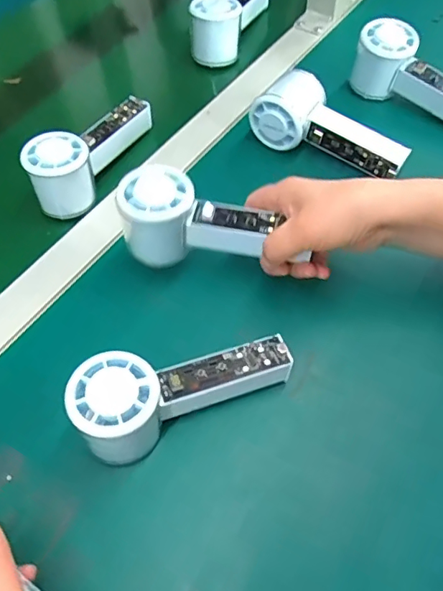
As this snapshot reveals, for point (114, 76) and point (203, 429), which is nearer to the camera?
point (203, 429)

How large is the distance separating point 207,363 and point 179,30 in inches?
21.91

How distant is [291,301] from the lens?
40.9 cm

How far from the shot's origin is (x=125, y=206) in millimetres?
366

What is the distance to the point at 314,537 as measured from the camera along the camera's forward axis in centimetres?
32.1

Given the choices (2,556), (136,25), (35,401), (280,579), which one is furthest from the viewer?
(136,25)

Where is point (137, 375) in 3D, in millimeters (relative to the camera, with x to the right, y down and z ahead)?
(-54, 52, 323)

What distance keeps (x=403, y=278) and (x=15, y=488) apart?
0.336m

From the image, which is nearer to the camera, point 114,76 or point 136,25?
point 114,76

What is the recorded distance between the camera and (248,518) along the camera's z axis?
0.327m

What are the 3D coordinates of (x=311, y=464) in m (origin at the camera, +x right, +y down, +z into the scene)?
(0.062, 0.116, 0.344)

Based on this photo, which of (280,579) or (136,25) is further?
(136,25)

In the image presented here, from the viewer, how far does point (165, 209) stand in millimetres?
363

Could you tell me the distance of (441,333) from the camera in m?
0.405

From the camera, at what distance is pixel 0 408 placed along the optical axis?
376 mm

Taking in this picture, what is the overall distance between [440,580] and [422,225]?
22.6 cm

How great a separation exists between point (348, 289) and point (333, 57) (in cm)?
35.7

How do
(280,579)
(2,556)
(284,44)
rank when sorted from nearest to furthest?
(2,556), (280,579), (284,44)

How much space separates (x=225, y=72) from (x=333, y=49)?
0.145 m

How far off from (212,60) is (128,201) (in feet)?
0.947

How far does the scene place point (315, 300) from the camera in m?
0.413

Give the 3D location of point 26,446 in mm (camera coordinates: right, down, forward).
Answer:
(-140, 108, 360)

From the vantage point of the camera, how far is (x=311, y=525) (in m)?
0.325
